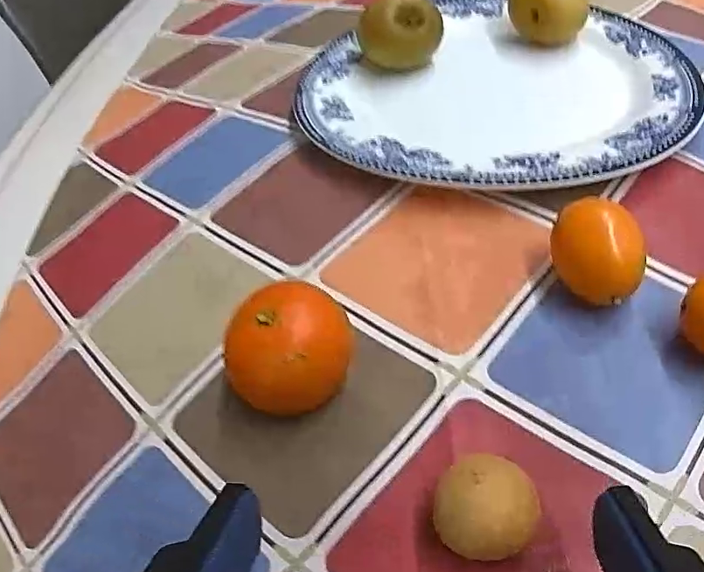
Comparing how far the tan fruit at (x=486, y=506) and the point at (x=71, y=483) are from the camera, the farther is the point at (x=71, y=483).
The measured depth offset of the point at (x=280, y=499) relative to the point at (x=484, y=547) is 1.4 inches.
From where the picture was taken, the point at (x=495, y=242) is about 7.8 inches away.
